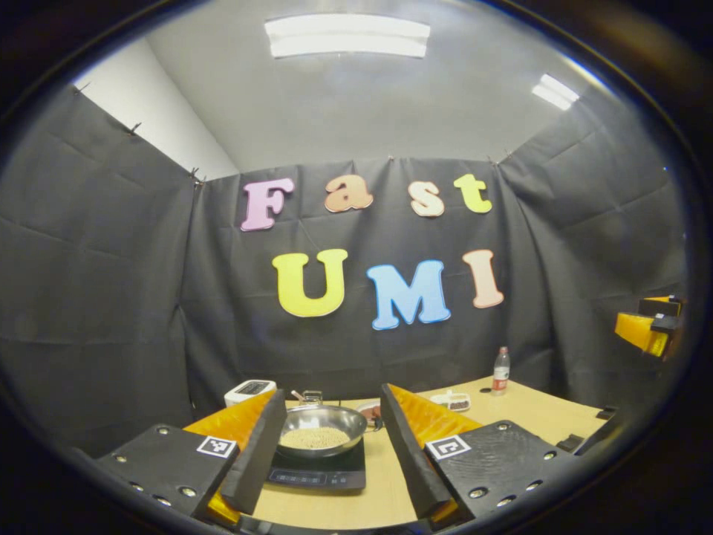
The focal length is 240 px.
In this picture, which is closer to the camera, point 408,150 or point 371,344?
point 371,344

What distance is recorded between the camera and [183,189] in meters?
1.07

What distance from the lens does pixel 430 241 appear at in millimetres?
1166

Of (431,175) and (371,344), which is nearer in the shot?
(371,344)

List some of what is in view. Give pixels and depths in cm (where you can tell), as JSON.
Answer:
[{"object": "pot", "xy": [321, 430], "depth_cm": 55.3}, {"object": "cooktop", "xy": [318, 472]}]

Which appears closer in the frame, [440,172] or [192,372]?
[192,372]

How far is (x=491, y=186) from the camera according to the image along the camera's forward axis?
131.9 centimetres

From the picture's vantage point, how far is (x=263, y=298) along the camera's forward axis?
1.03m

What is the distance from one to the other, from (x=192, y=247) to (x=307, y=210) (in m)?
0.67

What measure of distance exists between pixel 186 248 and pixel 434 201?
4.638 ft

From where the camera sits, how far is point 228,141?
207.8cm

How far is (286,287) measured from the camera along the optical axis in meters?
1.05

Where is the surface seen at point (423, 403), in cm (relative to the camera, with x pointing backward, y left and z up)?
(-11.2, -4.1, -8.7)

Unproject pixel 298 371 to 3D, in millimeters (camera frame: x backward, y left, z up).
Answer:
(-956, 255, -536)

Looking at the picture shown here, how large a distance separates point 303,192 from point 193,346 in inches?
42.84

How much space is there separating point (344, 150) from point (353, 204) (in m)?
1.76

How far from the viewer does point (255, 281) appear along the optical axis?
3.436 feet

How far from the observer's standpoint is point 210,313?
969mm
